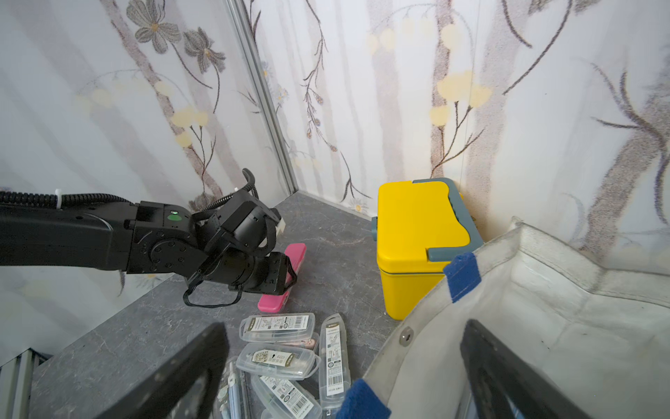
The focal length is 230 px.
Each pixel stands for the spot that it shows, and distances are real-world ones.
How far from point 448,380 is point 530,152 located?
1.106 ft

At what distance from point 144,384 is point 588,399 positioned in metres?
0.424

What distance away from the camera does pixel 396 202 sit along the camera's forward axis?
0.463 metres

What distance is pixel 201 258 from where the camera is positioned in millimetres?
296

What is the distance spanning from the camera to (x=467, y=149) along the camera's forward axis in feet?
1.440

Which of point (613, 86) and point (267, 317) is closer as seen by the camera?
point (613, 86)

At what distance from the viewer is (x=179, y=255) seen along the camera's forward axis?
0.926ft

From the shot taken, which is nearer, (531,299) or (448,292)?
(448,292)

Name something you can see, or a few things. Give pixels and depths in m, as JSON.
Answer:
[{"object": "blue strap", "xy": [461, 275], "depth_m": 0.216}, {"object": "metal snap", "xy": [405, 335], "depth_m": 0.190}]

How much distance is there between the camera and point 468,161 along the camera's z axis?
445 millimetres

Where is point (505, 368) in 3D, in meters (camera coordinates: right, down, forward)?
(0.050, 0.047, 0.071)

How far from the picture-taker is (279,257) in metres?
0.402

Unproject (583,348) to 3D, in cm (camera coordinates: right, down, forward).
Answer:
(24.3, 13.5, 23.5)

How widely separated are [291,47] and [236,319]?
24.75 inches

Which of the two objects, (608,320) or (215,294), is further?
(215,294)

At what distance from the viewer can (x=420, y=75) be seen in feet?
1.444

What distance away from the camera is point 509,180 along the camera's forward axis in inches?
16.12

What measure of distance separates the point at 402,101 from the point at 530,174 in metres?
0.258
